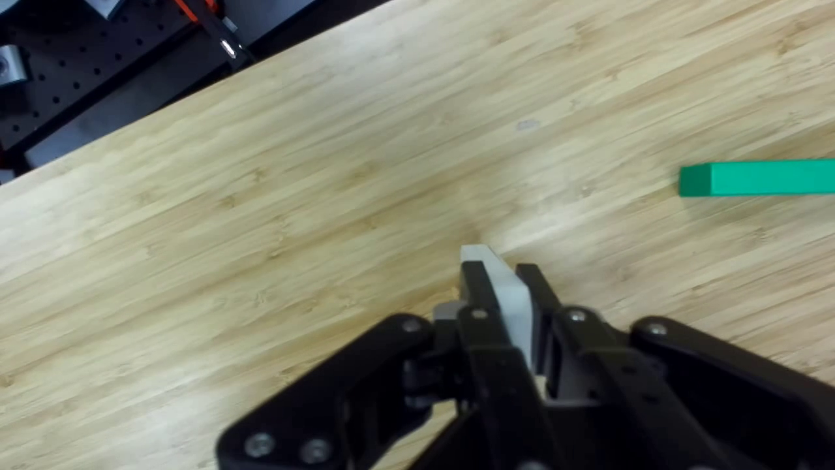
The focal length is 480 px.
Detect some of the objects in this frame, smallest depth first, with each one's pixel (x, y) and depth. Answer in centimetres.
green rectangular block: [794, 177]; 21.0 cm
black perforated metal plate: [64, 68]; 45.9 cm

